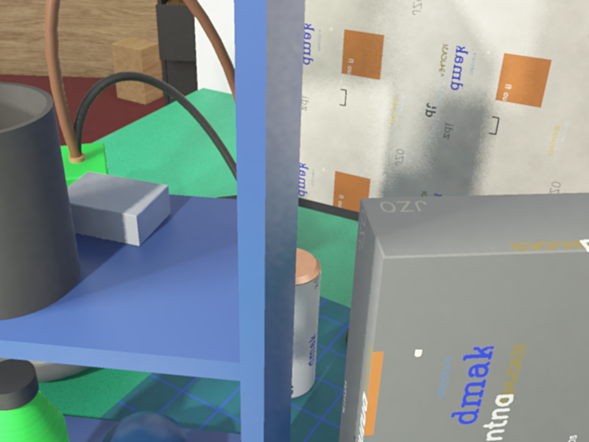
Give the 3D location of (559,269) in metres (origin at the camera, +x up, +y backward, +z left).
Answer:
(-0.022, -0.309, -0.122)

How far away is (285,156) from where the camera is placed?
333 mm

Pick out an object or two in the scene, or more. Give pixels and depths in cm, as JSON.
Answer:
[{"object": "block", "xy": [117, 207], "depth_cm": 39.2}]

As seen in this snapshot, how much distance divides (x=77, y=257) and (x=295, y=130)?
13.9 centimetres

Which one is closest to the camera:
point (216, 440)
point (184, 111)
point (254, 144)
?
point (254, 144)

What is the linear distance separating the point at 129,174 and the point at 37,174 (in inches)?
27.04

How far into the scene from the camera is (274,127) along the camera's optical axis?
280 millimetres

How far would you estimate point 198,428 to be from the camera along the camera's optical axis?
579 millimetres

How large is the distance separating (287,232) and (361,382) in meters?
0.092

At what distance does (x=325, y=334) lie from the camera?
2.264ft

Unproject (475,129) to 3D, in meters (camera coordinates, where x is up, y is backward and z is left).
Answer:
(0.080, -0.589, -0.159)

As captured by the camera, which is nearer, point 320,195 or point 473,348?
point 473,348

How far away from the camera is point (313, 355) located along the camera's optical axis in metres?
0.598

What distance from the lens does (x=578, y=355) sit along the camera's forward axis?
338 mm

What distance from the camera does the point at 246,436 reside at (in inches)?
13.22

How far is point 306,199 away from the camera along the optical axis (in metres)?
0.702

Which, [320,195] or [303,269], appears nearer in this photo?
[303,269]

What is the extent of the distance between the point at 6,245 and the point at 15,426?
136 millimetres
